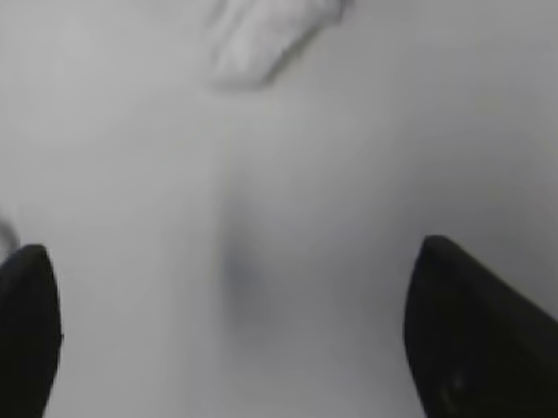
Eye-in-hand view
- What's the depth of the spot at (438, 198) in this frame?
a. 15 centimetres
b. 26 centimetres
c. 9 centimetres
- b
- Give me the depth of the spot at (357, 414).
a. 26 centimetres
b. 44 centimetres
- a
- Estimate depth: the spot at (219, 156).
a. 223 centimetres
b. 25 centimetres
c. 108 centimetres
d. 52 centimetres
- b
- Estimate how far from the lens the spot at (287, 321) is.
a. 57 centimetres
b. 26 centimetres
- b
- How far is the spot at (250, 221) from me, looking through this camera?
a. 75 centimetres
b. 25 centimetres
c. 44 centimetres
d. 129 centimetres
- b
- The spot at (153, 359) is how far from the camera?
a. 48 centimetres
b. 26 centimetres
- b
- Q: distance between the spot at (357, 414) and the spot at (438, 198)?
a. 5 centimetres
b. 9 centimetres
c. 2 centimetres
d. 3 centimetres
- b
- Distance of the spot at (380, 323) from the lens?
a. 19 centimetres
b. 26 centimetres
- b
